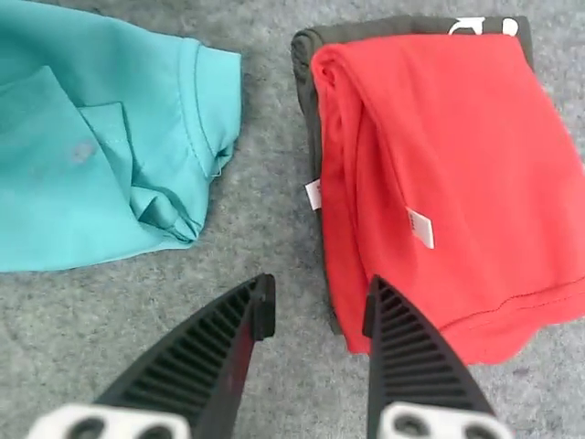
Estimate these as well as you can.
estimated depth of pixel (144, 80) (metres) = 0.192
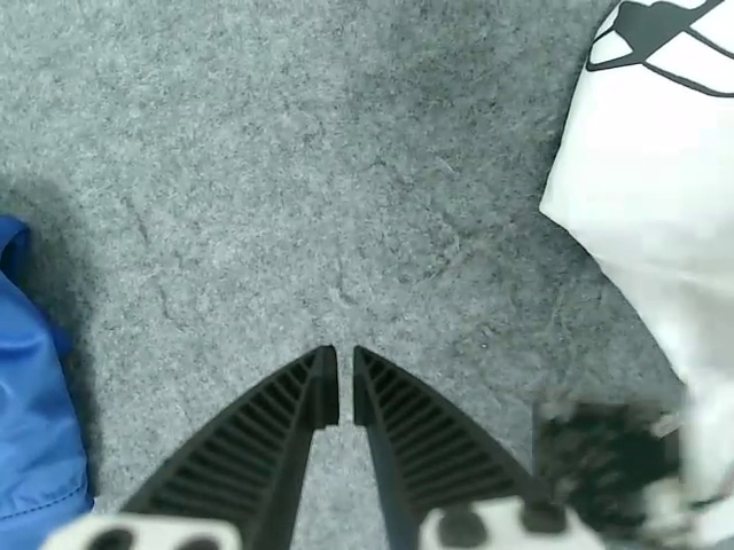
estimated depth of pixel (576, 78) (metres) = 0.236
